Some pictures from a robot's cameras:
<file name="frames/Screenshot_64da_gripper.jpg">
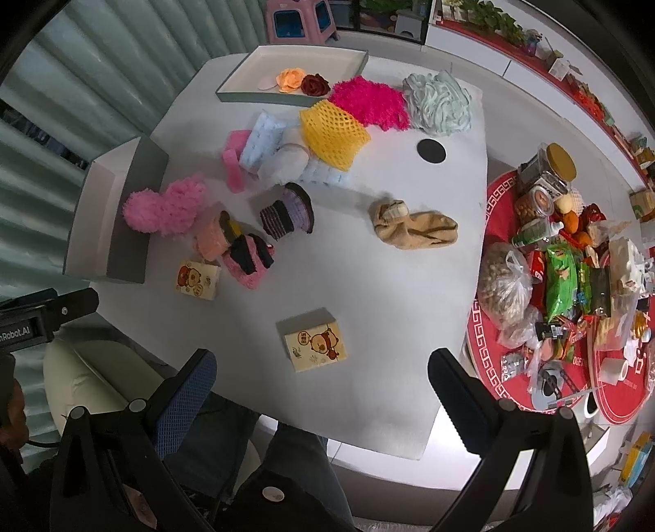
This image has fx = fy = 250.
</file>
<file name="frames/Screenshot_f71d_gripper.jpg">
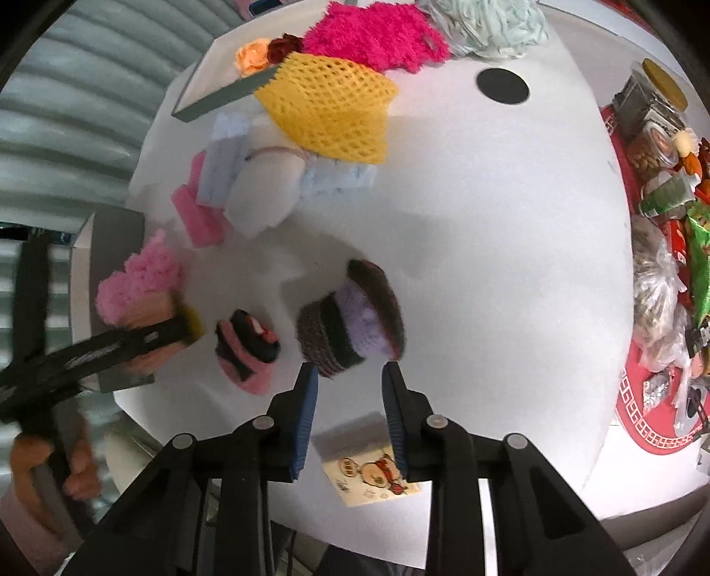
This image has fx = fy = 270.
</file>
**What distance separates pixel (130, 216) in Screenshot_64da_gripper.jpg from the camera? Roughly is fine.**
328 millimetres

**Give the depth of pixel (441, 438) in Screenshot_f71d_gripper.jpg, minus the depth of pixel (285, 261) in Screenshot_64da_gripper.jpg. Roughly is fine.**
-298 millimetres

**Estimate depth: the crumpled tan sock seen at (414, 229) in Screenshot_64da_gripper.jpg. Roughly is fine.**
334 millimetres

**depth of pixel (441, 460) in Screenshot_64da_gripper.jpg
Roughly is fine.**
830 millimetres

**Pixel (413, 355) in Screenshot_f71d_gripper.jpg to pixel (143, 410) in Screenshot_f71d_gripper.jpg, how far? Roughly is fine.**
461 millimetres

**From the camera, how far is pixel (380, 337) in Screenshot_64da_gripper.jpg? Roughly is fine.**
339 millimetres

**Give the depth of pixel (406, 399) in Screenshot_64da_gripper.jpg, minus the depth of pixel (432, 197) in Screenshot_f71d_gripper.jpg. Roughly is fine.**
131 millimetres

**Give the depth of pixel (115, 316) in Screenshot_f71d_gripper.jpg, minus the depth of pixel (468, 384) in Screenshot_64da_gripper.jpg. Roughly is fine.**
177 millimetres

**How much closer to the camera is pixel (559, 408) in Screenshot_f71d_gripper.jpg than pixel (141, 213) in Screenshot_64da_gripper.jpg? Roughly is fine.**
180 millimetres

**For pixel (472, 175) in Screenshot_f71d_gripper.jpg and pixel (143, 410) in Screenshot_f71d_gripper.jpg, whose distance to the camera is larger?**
pixel (143, 410) in Screenshot_f71d_gripper.jpg

